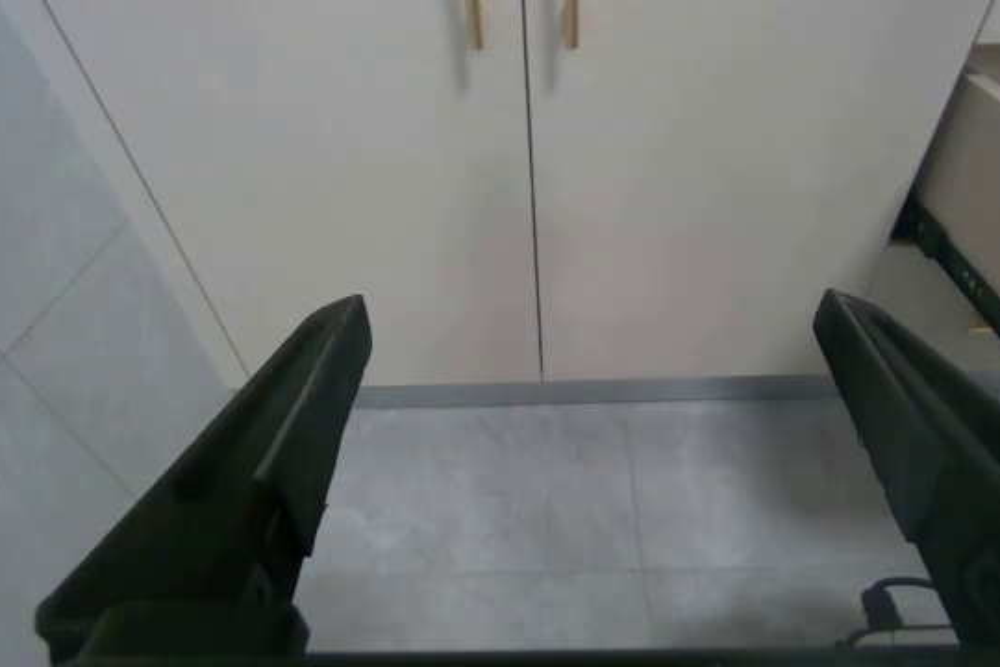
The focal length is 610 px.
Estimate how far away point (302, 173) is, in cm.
63.5
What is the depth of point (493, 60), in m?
0.561
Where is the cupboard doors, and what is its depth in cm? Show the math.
Location: (702, 186)
Edges: (534, 189), (906, 189)
Span in the image = 906 - 534 = 372 px
Actual span ≈ 41.5 cm
Depth = focal length × actual span / span in the image = 610 × 41.5 / 372 = 68.1 cm
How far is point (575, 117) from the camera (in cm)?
60.3
